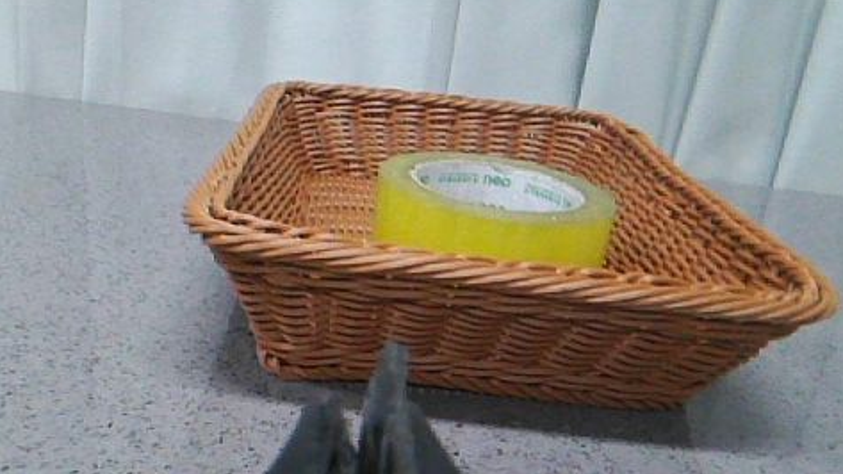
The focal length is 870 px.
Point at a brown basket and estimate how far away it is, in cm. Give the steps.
Pixel: (512, 332)
Edges: (185, 220), (824, 276)
Span in the image = sqrt((824 - 185)^2 + (276 - 220)^2) = 641 px
Physical span: about 23.8 cm
Distance = focal length * physical span / span in the image = 870 * 23.8 / 641 = 32.3 cm
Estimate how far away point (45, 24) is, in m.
0.745
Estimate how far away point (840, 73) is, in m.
0.759
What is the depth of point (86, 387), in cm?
31.9
